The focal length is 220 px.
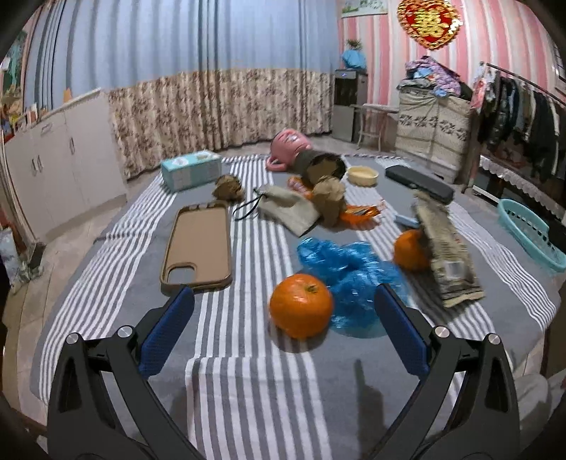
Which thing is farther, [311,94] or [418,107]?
[311,94]

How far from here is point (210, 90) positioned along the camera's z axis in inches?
73.87

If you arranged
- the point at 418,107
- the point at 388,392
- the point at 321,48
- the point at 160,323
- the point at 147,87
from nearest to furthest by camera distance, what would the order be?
the point at 160,323
the point at 388,392
the point at 147,87
the point at 418,107
the point at 321,48

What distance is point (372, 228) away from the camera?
0.895ft

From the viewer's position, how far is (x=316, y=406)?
0.097 metres

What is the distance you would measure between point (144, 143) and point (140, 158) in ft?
0.517

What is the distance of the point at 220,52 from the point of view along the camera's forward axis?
1715 millimetres

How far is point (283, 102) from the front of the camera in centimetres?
248.0

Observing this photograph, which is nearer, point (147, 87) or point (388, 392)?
point (388, 392)

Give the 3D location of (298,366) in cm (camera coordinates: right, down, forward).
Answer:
(1.0, 9.2, 12.1)

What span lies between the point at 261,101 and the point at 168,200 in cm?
244.4

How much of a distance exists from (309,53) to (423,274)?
3081 mm

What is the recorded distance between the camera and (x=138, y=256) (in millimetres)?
220

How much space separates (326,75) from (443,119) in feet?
5.807

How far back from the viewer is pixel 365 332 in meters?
0.144

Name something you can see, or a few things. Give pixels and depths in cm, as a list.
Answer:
- brown phone case [198,244]: 23.9 cm
- cloth pouch [287,209]: 28.5 cm
- orange wrapper [361,212]: 27.8 cm
- tissue box [191,168]: 36.9 cm
- worn snack packet [449,255]: 15.4 cm
- pink piggy bank [288,145]: 41.6 cm

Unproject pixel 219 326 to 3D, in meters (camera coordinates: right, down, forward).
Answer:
(-0.051, 0.082, 0.158)

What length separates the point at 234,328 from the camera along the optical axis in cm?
15.7
